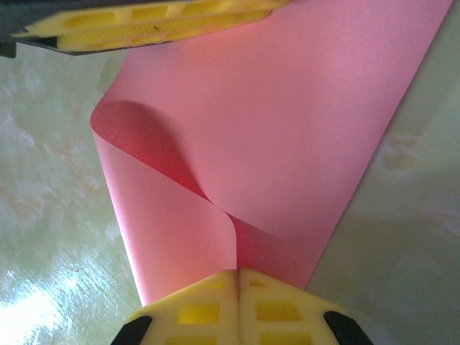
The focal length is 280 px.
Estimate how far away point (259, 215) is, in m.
0.089
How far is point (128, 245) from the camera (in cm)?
12.1
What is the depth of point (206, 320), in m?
0.072
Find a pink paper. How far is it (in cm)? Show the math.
Location: (238, 134)
Opposite edges: (260, 22), (322, 249)
Size in the image = sqrt((322 - 260)^2 + (249 - 22)^2) = 235 px
Actual size ≈ 7.2 cm
Distance = focal length * actual size / size in the image = 280 * 7.2 / 235 = 8.6 cm
